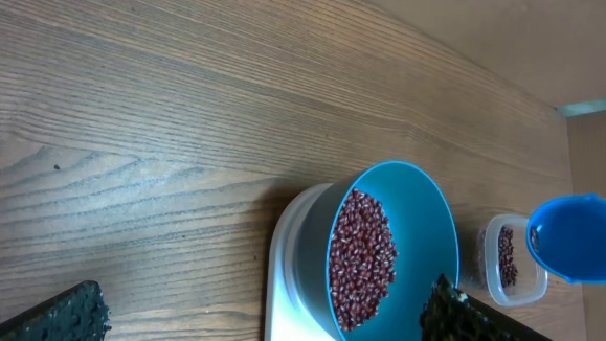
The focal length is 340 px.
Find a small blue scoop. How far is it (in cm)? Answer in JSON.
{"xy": [567, 223], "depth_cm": 34.7}
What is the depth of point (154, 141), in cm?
27.8
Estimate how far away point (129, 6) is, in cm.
27.8
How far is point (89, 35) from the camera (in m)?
0.259
